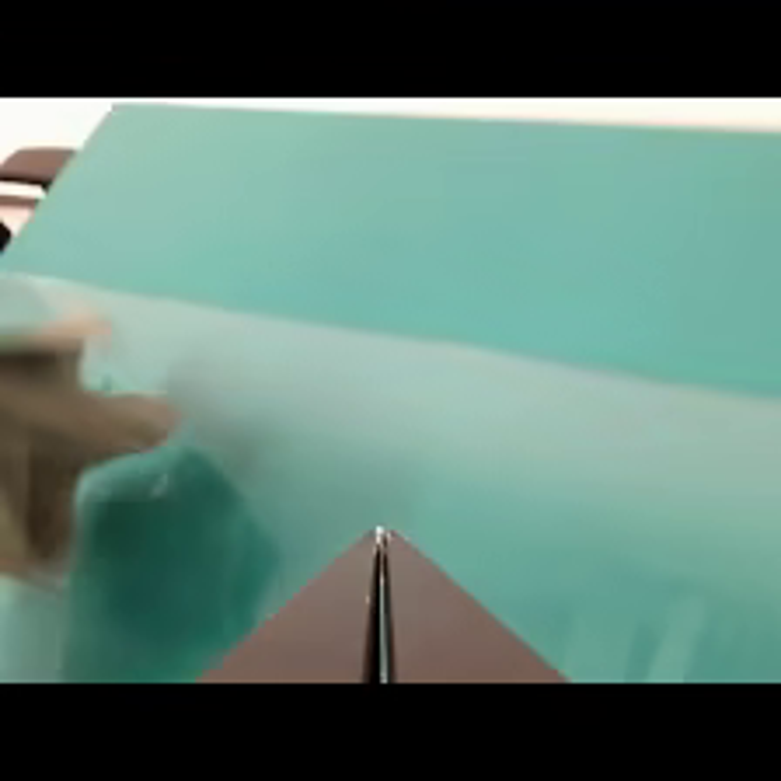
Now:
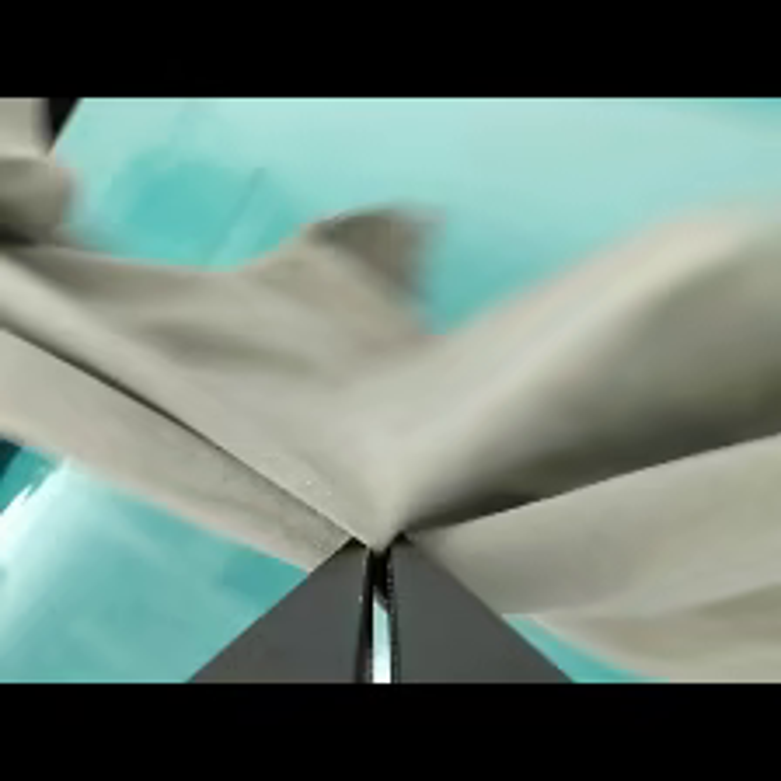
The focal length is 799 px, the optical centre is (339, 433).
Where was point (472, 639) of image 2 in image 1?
on the gripper
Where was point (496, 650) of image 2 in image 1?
on the gripper
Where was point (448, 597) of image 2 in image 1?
on the gripper
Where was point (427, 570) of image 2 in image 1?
on the gripper
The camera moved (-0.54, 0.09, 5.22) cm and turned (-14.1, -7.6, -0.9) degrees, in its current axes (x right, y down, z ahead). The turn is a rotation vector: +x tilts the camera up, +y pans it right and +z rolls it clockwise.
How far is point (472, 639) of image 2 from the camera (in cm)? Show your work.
Match in image 1: it moves with the camera, so can't triangulate
Depth: about 11.7 cm
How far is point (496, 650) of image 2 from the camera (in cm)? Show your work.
Match in image 1: it moves with the camera, so can't triangulate
Depth: about 11.3 cm
